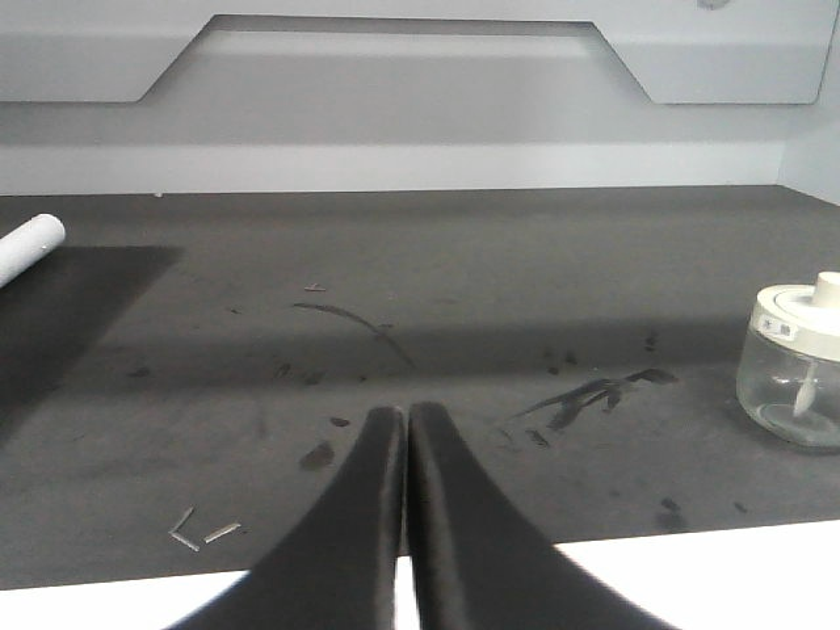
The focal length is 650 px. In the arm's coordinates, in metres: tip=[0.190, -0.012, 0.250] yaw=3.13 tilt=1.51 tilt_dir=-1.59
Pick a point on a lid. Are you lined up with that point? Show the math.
Lid: at (797, 315)
Spot straight below the gripper: below the image
Offset right in the image ≈ 0.241 m
Offset up in the image ≈ 0.244 m
Image right, in the arm's axes = (cos(yaw), sin(yaw)) = (cos(3.13), sin(3.13)) = (-1.000, 0.012)
Image up, in the arm's axes = (-sin(yaw), cos(yaw)) = (-0.012, -1.000)
Move = offset right · image right + offset up · image up = 0.241 · (-1.000, 0.012) + 0.244 · (-0.012, -1.000) = (-0.244, -0.241) m
Goal = tip + move = (0.190, -0.012) + (-0.244, -0.241) = (-0.054, -0.253) m
Length of the move = √((-0.244)² + (-0.241)²) = 0.343 m
Lined up (within 0.02 m)? 0.343 ≥ 0.02, so no
